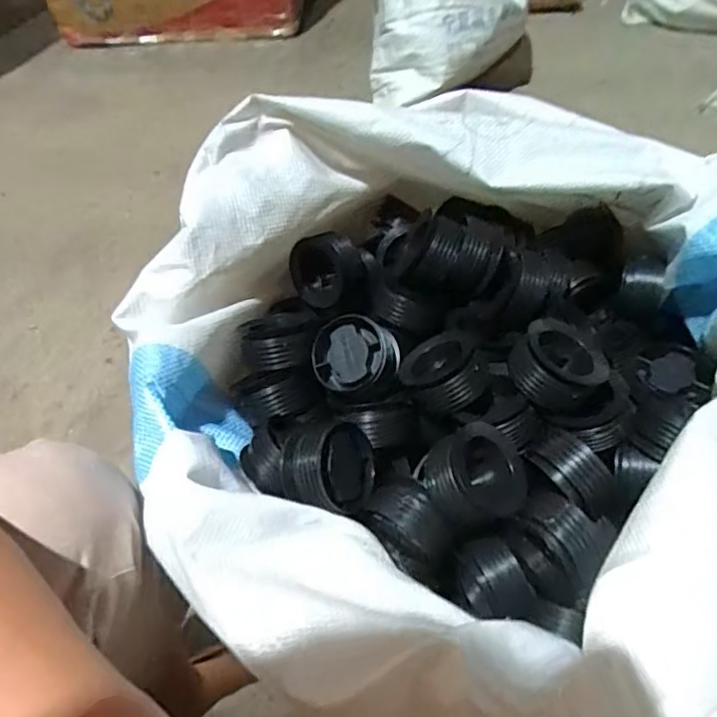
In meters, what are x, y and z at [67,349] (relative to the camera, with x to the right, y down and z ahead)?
(-0.451, -0.014, 0.913)

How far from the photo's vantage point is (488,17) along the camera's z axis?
1.071 metres

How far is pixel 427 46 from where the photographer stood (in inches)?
43.96

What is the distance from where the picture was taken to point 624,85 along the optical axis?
1271 millimetres

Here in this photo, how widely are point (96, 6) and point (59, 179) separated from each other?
535mm

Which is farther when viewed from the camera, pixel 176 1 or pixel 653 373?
pixel 176 1

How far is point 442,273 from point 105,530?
0.292 metres

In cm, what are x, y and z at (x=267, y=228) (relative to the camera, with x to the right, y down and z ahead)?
(-6.9, -9.8, 44.8)

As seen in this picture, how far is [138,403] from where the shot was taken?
0.366 meters

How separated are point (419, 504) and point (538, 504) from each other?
7.2 centimetres

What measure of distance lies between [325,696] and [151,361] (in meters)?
0.220

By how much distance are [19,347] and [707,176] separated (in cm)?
94.3

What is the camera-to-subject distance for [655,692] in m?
0.261

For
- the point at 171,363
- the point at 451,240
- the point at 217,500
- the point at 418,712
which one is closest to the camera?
the point at 418,712

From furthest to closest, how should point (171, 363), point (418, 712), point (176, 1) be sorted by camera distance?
point (176, 1) → point (171, 363) → point (418, 712)

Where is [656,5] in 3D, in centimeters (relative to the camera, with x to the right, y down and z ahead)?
(68.4, -80.9, 135.3)

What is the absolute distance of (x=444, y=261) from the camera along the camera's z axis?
45.5 cm

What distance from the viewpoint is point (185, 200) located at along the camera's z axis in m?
0.428

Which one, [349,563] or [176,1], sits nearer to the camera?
[349,563]

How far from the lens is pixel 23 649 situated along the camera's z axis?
0.727 feet

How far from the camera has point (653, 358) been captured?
18.13 inches

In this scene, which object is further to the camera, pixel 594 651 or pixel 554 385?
pixel 554 385

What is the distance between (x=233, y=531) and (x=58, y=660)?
0.114m
